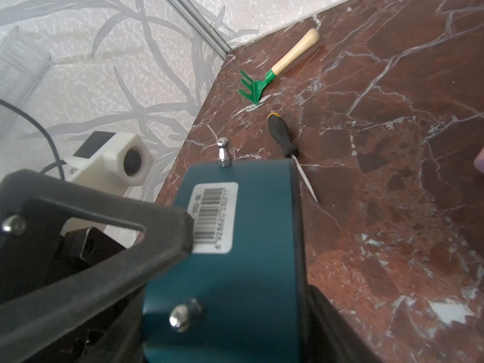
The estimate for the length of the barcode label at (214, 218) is 1.1 in.
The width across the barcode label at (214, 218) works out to 0.6 in.
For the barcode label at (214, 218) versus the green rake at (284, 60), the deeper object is the green rake.
